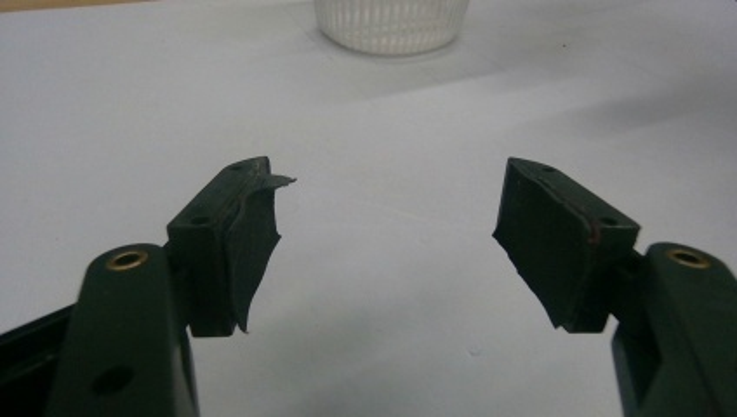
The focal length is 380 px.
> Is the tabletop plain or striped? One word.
Plain
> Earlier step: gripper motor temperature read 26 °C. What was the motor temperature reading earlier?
The gripper motor temperature read 26 °C.
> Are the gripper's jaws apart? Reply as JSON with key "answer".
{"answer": "yes"}
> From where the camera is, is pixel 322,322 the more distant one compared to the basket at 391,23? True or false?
false
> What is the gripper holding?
The gripper isn't holding anything.
